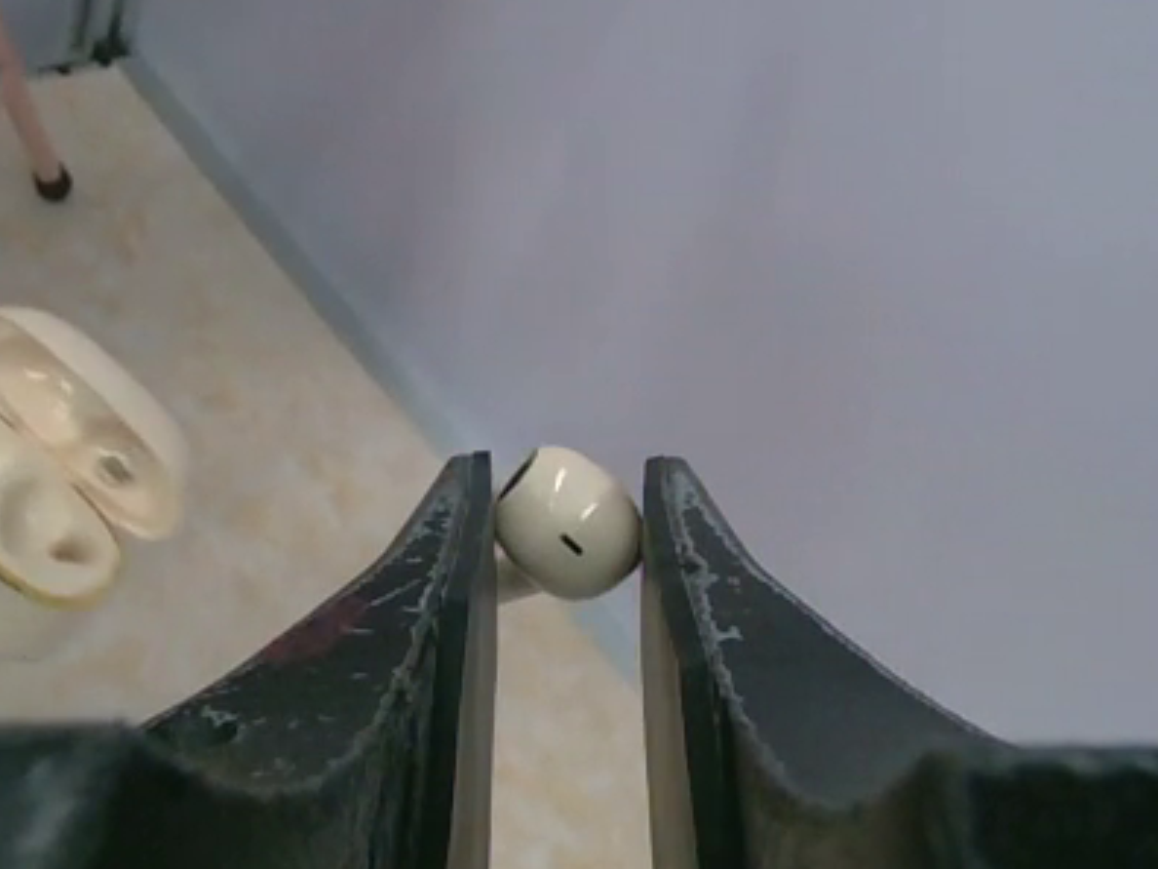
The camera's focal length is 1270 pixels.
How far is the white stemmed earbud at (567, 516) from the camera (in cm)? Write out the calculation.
True size ≈ 1.6 cm
Opposite edges: (567, 449), (567, 598)
Size in the image = 598 - 449 = 149 px
Distance = focal length × true size / size in the image = 1270 × 1.6 / 149 = 13.6 cm
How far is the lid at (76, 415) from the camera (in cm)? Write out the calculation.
True size ≈ 1.9 cm
Opposite edges: (47, 445), (121, 370)
Size in the image = √((121 - 47)² + (445 - 370)²) = 105 px
Distance = focal length × true size / size in the image = 1270 × 1.9 / 105 = 23.0 cm
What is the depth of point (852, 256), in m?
0.548
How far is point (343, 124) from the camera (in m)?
0.744
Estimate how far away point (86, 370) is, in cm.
22.5
